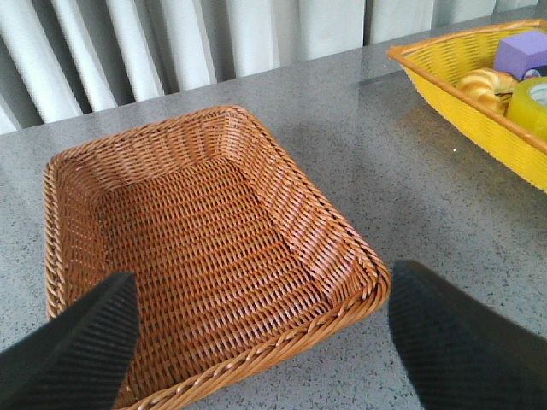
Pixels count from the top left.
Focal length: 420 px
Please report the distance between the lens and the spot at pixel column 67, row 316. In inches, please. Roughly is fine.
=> 3
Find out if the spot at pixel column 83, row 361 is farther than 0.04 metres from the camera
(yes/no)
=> Yes.
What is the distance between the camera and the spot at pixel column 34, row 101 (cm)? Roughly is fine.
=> 68
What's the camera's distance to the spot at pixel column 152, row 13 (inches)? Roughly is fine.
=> 26
